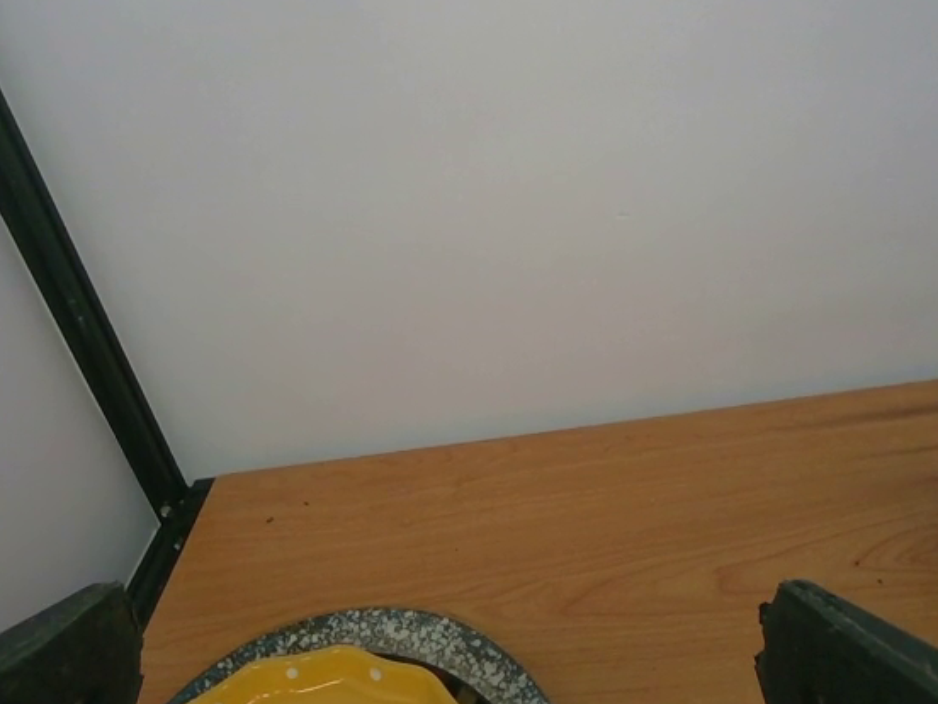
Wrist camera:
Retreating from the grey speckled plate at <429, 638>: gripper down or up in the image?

Up

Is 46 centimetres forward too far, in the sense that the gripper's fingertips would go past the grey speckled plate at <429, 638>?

Yes

